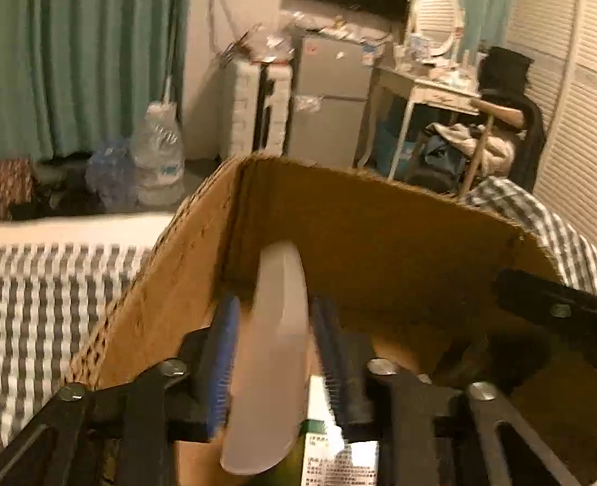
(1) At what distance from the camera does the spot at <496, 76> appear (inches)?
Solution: Looks like 71.6 inches.
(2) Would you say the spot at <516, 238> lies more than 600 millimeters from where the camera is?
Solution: no
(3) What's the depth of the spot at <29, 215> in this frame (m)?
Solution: 1.118 meters from the camera.
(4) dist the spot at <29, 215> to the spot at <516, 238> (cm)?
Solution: I'd say 160.1 centimeters.
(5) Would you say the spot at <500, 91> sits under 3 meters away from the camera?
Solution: yes
